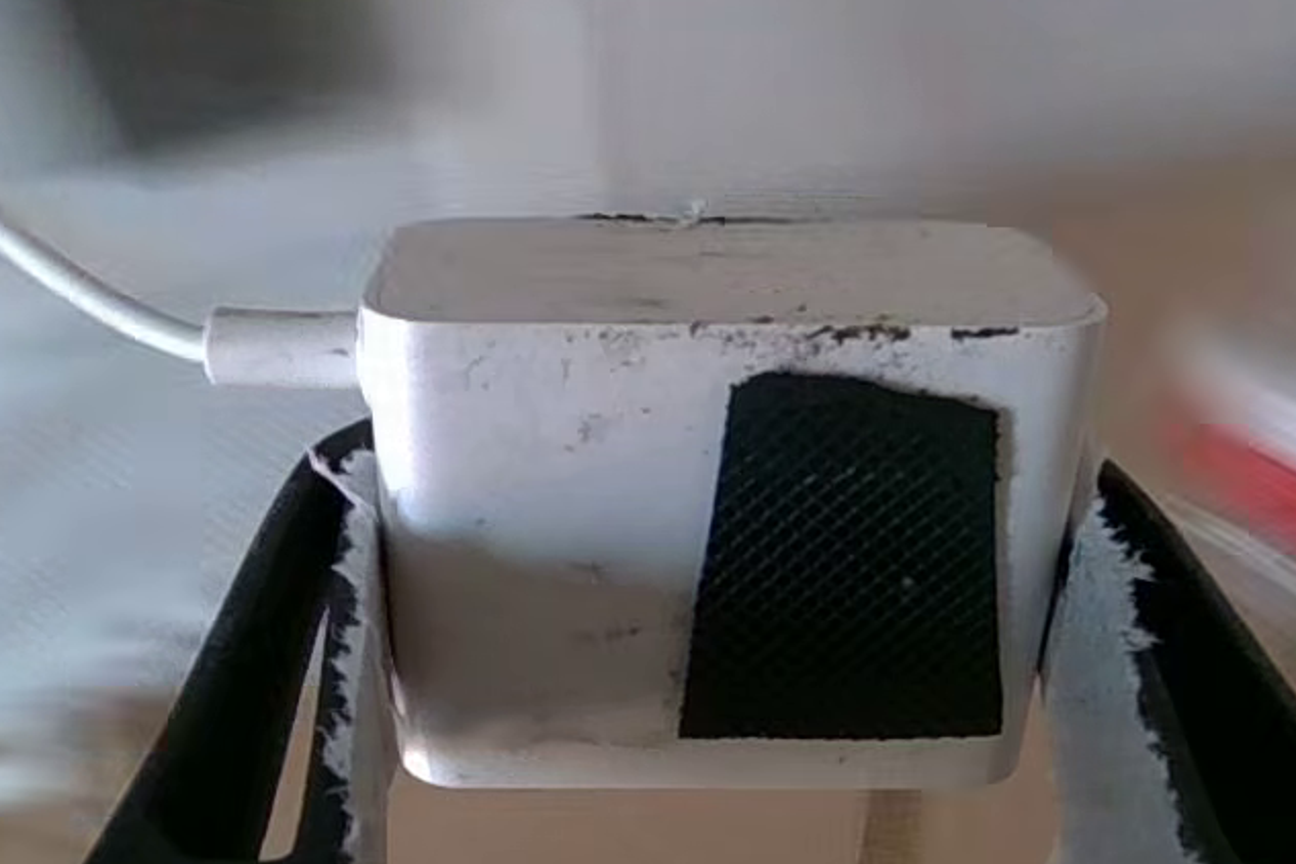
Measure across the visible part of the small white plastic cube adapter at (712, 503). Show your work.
True size ≈ 5.9 cm
Edge pixels: (383, 503), (1077, 503)
Size in the image = 1077 - 383 = 694 px
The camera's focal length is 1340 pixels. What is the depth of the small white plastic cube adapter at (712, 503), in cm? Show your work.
Distance from the camera = focal length * true size / size in the image = 1340 * 5.9 / 694 = 11.4 cm
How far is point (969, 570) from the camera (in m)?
0.112
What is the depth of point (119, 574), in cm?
44.0
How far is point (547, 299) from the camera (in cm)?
11.1
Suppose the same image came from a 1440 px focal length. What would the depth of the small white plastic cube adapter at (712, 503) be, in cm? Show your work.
Distance from the camera = focal length * true size / size in the image = 1440 * 5.9 / 694 = 12.2 cm
